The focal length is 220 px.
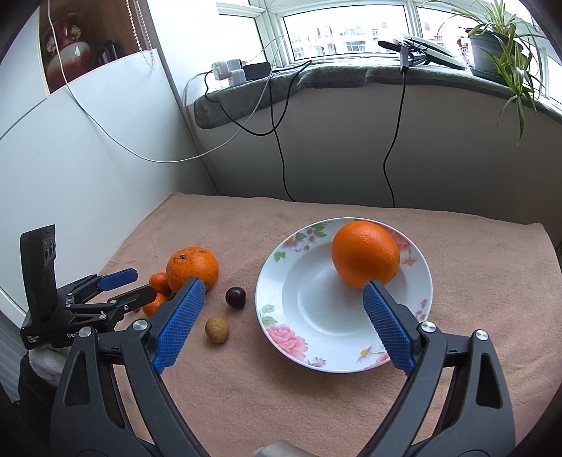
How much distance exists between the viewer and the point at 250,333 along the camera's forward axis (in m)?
0.21

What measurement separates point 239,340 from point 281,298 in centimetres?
6.8

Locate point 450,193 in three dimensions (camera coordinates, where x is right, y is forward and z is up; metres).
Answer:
(0.357, 0.354, 0.060)

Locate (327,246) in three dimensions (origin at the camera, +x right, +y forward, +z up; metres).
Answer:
(0.055, 0.257, -0.030)

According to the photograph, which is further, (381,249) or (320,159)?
(320,159)

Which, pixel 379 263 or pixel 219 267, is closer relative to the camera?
pixel 379 263

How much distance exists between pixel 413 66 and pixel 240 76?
36.8cm

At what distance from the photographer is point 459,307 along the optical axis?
162 millimetres

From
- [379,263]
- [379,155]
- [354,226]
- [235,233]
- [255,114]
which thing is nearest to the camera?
[379,263]

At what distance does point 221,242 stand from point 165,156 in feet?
1.05

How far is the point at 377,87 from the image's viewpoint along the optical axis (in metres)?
0.29

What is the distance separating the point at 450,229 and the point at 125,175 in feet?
2.02

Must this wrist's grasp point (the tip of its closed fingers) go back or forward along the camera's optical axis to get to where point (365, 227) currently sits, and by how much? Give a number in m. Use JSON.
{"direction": "forward", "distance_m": 0.068}

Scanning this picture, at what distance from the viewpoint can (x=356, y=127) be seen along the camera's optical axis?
1.184 ft

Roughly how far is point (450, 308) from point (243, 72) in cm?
56.6

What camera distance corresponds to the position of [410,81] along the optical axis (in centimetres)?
25.8

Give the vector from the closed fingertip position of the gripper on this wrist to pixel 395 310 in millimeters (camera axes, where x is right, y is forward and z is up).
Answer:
(48, -50, -2)

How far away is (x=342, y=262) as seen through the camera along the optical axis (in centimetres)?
19.9

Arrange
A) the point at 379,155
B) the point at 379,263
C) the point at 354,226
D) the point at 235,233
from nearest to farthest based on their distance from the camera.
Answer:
the point at 379,263 < the point at 354,226 < the point at 235,233 < the point at 379,155

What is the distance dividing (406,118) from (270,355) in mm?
412

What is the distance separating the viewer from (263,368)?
0.18 metres

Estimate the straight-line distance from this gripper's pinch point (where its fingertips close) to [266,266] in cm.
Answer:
11.1

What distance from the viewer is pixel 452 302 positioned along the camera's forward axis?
169mm

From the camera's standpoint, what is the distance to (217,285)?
10.76 inches

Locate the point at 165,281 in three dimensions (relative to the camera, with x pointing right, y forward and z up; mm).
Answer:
(-169, 273, -87)

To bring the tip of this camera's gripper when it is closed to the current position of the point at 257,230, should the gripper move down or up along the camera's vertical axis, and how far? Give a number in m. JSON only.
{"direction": "up", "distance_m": 0.023}

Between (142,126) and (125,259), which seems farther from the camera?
(142,126)
